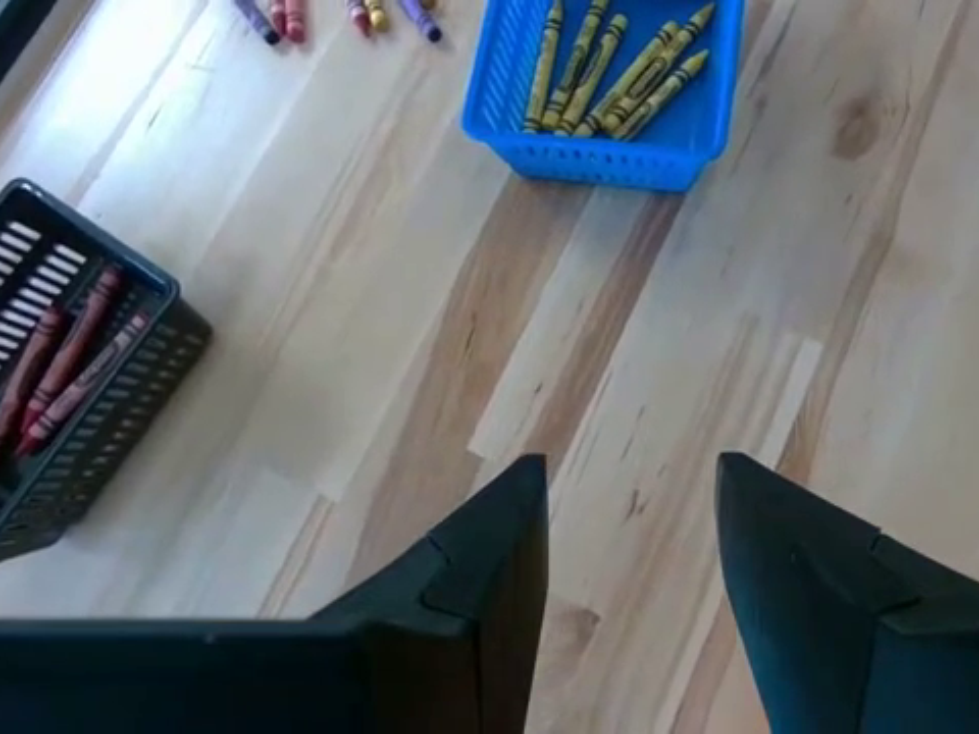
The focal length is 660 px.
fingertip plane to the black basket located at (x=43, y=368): 22.0 cm.
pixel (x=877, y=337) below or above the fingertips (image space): Above.
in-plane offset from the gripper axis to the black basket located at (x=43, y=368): Left: 28.6 cm, down: 5.7 cm.
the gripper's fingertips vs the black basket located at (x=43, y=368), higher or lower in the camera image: Lower.
